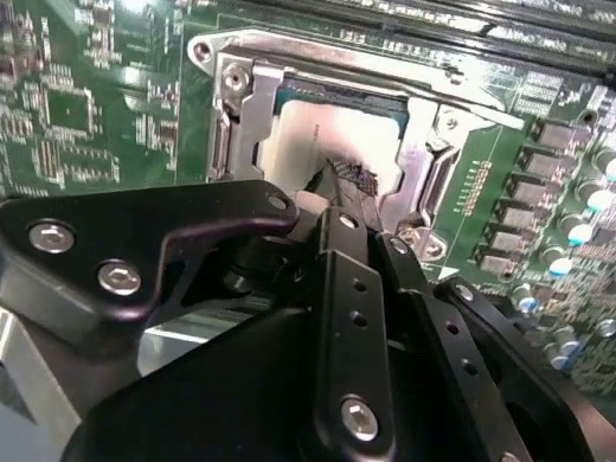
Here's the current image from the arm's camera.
the cpu seen at (299, 129) camera depth ... 15.1 cm
the cpu seen at (299, 129) to pixel (551, 4) dist ... 8.1 cm
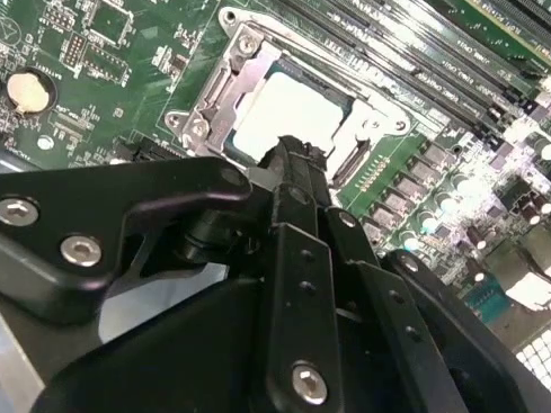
the cpu cover seen at (201, 101) camera depth ... 20.6 cm
the cpu cover seen at (201, 101) to pixel (321, 205) dist ... 10.1 cm
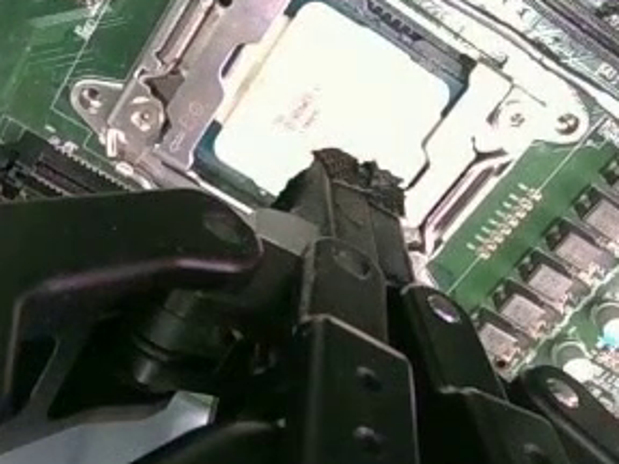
the cpu cover seen at (177, 67) camera depth ... 18.6 cm
pixel (280, 114) to the cpu cover seen at (177, 67) dist ... 2.5 cm
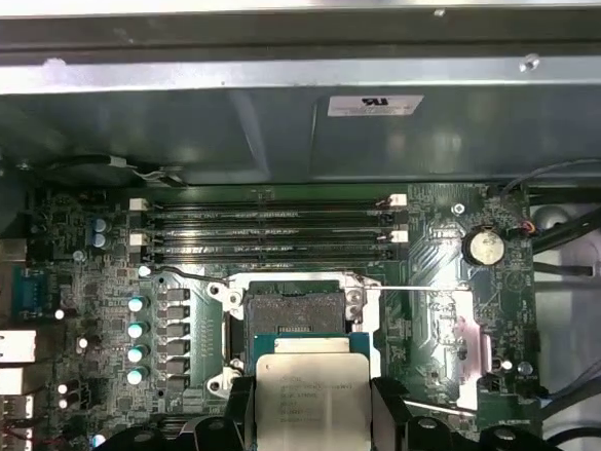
the white sticker seen at (373, 107) camera depth ... 14.1 cm
the white sticker seen at (373, 107) to pixel (33, 422) dist ... 24.2 cm
